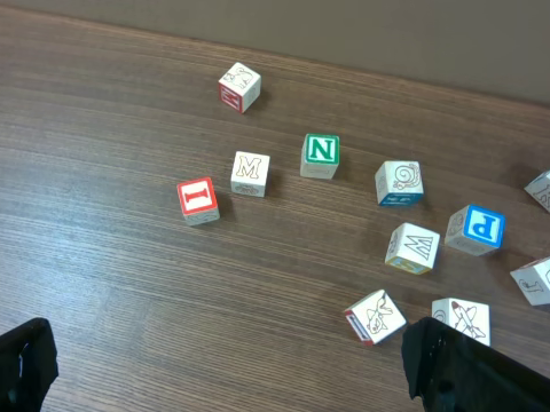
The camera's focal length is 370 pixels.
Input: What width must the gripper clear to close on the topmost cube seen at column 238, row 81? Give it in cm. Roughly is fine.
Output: ~4 centimeters
